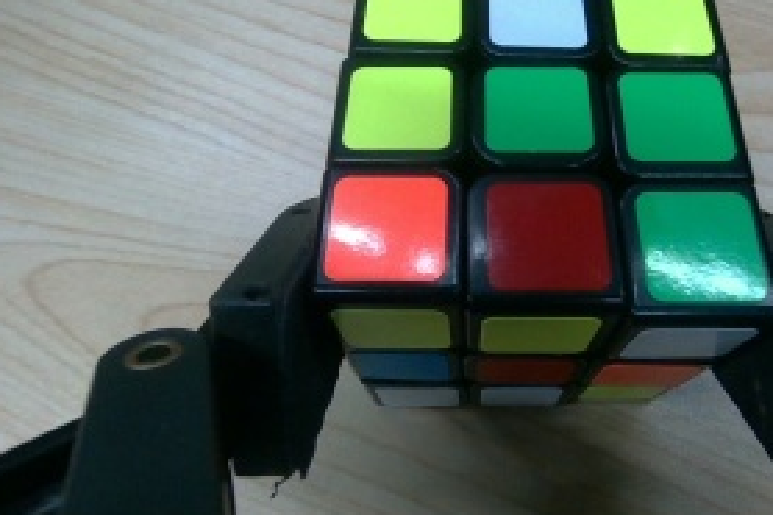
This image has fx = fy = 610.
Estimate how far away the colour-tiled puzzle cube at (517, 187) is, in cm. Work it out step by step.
Physical size: about 4.9 cm
Edges: (323, 187), (752, 187)
Size in pixels = 752 - 323 = 429 px
Depth = focal length * physical size / size in pixels = 610 * 4.9 / 429 = 7.0 cm
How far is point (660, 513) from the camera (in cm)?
10.9
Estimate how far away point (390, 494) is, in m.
0.11
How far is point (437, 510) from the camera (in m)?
0.11
